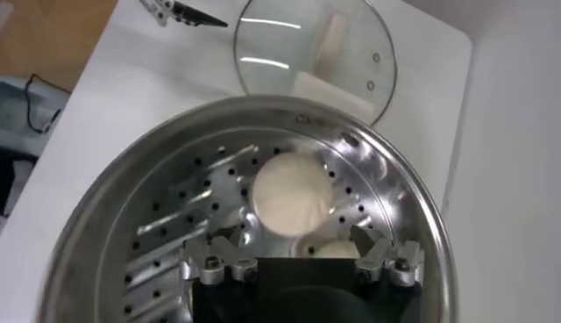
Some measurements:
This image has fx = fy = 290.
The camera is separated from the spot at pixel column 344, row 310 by 12.4cm.
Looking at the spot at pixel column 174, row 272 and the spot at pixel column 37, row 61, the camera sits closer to the spot at pixel column 174, row 272.
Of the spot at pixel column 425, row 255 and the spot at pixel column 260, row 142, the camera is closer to the spot at pixel column 425, row 255.
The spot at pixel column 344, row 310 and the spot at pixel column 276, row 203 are 12.6cm apart.
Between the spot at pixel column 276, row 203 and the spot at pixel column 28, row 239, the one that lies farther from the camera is the spot at pixel column 28, row 239.
